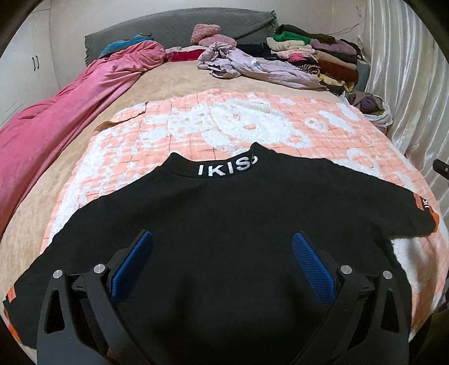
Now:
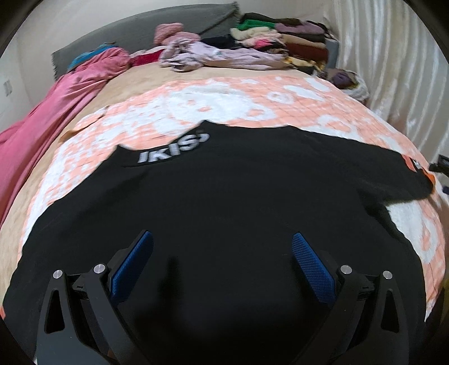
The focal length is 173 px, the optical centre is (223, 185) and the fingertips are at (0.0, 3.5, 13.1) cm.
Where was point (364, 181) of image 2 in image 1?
[377, 216]
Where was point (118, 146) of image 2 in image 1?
[174, 153]
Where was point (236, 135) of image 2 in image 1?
[281, 163]
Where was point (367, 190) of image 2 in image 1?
[376, 223]
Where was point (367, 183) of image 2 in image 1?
[378, 218]
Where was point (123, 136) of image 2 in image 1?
[170, 140]
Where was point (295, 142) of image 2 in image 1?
[326, 175]
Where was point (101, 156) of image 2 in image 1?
[150, 158]
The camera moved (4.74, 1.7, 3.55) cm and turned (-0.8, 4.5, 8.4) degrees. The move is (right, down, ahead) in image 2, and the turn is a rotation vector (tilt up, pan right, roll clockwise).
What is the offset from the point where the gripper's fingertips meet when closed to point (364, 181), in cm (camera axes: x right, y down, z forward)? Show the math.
Match in image 1: (377, 216)
Lens distortion: too large to triangulate
Depth ~ 16.5 cm
Right of the camera ~ 18.0 cm
Down from the camera ~ -0.5 cm
Offset = (right, down, depth) - fingertips = (18.0, -0.5, 16.5) - (0.0, 3.5, 13.1) = (18.0, -4.0, 3.4) cm
Between the fingers? no
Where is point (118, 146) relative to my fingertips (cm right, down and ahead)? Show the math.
Match in image 1: (174, 153)
Lens distortion: too large to triangulate
Depth ~ 20.2 cm
Right of the camera ~ -14.4 cm
Down from the camera ~ -5.2 cm
Offset = (right, down, depth) - fingertips = (-14.4, -5.2, 20.2) - (0.0, 3.5, 13.1) = (-14.4, -8.7, 7.1) cm
Between the fingers? no
